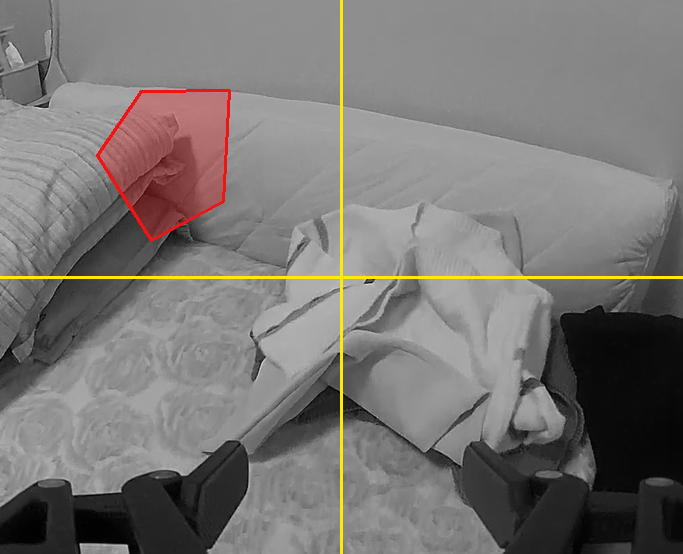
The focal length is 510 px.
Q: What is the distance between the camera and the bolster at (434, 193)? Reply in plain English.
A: Depth: 79.7 cm.
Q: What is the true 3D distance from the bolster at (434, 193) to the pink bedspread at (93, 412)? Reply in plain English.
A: Around 63.4 cm.
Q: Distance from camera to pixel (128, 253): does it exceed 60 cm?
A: yes
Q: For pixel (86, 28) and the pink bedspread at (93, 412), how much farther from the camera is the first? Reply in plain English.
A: That's about 51.6 cm.
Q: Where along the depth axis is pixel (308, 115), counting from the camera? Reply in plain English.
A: 92.1 cm from the camera.
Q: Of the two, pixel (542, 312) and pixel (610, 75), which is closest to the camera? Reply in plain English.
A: I'd say pixel (542, 312).
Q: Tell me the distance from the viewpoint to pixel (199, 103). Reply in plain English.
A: The depth is 101.3 cm.
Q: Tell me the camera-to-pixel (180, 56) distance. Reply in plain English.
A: About 112.4 cm from the camera.
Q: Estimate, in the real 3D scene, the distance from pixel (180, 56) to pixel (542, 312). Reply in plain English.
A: Just about 100.6 cm.
